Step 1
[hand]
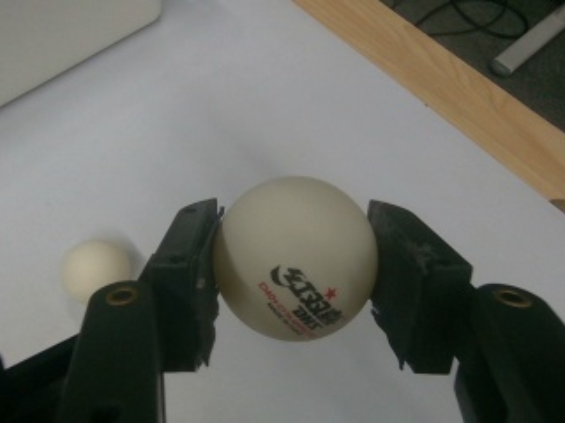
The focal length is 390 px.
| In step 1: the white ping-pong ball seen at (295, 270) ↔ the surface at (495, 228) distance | 27 centimeters |
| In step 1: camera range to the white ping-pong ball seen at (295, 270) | 8 centimeters |
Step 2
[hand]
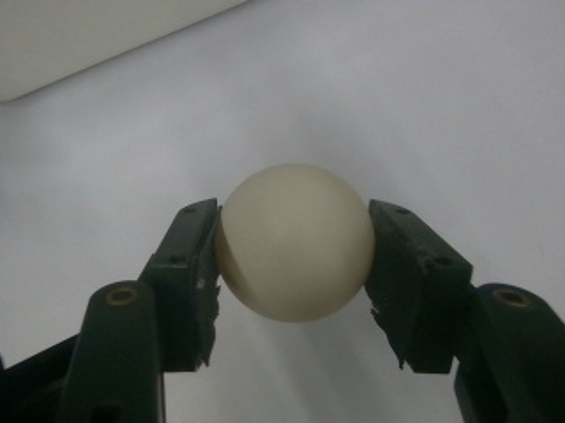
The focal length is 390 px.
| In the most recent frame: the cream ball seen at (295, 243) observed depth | 7 centimeters |
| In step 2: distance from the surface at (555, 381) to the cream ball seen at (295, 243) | 4 centimeters |
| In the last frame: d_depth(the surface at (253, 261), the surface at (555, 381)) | 3 centimeters |
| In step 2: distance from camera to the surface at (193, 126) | 21 centimeters |
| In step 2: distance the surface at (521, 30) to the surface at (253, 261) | 27 centimeters |
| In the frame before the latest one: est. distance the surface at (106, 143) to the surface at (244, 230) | 24 centimeters |
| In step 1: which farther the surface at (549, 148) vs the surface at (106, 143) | the surface at (549, 148) |
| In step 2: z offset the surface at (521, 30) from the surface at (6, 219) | 7 centimeters |
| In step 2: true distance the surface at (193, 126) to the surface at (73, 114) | 7 centimeters |
